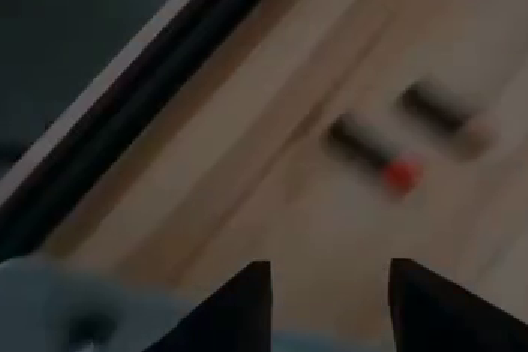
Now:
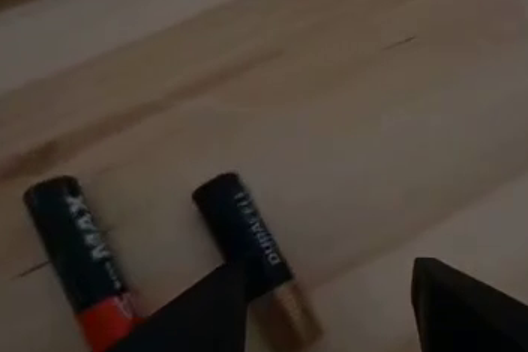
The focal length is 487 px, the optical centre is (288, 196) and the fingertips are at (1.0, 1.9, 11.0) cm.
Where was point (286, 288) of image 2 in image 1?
[471, 120]
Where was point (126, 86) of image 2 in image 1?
[337, 59]
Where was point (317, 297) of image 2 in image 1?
[486, 119]
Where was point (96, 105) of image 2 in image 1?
[328, 75]
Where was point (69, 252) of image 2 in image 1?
[362, 148]
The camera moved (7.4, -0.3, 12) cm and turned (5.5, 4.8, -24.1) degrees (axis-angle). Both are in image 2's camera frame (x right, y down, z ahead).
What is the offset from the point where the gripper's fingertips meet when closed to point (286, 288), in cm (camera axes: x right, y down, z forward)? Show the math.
Same point in image 1: (471, 120)
Lens distortion: small
With the camera's turn undone = (471, 120) rotated by (-5.5, -4.8, 24.1) degrees = (431, 238)
Shift in x = 431 - 286 = 145 px
Pixels from centre = 431 - 288 = 143 px
Depth = (focal length · move right - pixels from centre · move ahead) / shift = (487 · 7.4 - 143 · 12) / 145 = (3603.8 - 1716) / 145 = 1887.8 / 145 = 13.0 cm
Right of the camera = (x - centre x) · depth / focal length = (286 - 288) · 13.0 / 487 = -0.1 cm
Down from the camera = (y - centre y) · depth / focal length = (288 - 196) · 13.0 / 487 = 2.5 cm
From the fingertips = (right, down, depth) - fingertips = (-0.1, 2.5, 13.0) - (1.0, 1.9, 11.0) = (-1.1, 0.6, 2.0) cm
Is that point where the fingertips would close? no
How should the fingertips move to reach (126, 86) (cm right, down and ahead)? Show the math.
Same point in image 1: (337, 59)
Lens distortion: small
With the camera's turn undone = (337, 59) rotated by (-5.5, -4.8, 24.1) degrees = (337, 130)
Shift in x = 337 - 126 = 211 px
Pixels from centre = 337 - 288 = 49 px
Depth = (focal length · move right - pixels from centre · move ahead) / shift = (487 · 7.4 - 49 · 12) / 211 = (3603.8 - 588) / 211 = 3015.8 / 211 = 14.3 cm
Right of the camera = (x - centre x) · depth / focal length = (126 - 288) · 14.3 / 487 = -4.8 cm
Down from the camera = (y - centre y) · depth / focal length = (86 - 196) · 14.3 / 487 = -3.2 cm
From the fingertips = (right, down, depth) - fingertips = (-4.8, -3.2, 14.3) - (1.0, 1.9, 11.0) = (-5.8, -5.1, 3.3) cm
Is that point where the fingertips would close? no
